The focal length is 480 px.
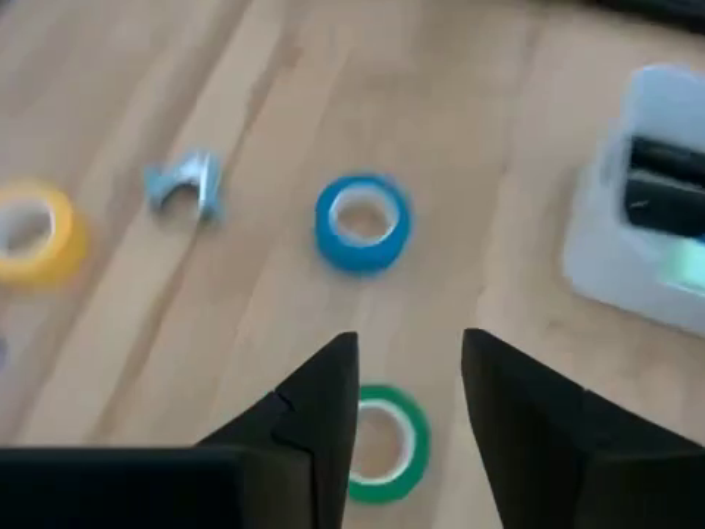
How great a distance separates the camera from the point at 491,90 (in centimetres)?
37.6

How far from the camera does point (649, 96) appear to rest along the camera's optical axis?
0.306 meters

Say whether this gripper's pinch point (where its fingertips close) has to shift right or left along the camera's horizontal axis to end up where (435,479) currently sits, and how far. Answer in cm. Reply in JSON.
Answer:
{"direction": "right", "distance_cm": 3.4}

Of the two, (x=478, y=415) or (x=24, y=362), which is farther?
(x=24, y=362)

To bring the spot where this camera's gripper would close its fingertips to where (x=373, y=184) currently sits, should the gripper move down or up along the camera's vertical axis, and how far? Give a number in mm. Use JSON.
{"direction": "up", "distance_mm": 70}

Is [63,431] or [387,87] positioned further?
[387,87]

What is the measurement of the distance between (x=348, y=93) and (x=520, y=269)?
0.185 meters

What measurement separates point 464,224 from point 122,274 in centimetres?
22.7

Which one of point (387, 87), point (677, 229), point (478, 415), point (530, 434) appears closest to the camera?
point (530, 434)

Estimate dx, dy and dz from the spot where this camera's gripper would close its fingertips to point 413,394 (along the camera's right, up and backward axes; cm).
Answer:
(2.4, -5.9, -17.3)

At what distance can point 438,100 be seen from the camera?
0.369 metres

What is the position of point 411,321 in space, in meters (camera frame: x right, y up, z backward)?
(0.038, -0.036, -0.299)

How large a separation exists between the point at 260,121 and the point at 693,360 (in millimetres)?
339

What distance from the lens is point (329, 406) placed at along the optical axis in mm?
69

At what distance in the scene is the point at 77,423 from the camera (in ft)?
0.869

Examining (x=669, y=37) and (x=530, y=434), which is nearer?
(x=530, y=434)

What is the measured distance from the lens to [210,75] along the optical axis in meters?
0.364

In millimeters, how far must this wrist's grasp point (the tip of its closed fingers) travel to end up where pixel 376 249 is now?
187

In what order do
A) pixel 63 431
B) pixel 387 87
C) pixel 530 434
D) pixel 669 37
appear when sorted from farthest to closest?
pixel 669 37 → pixel 387 87 → pixel 63 431 → pixel 530 434

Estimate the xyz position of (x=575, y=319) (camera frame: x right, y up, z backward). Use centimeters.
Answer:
(14.6, -3.6, -30.6)

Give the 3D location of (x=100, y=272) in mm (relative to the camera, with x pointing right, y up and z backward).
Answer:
(-158, -5, -299)

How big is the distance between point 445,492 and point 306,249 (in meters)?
0.169

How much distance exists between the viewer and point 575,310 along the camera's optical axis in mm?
308

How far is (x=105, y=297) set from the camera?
0.293m

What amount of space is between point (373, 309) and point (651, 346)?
0.601 feet

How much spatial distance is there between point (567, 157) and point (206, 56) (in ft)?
0.950

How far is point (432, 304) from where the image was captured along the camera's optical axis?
0.998 ft
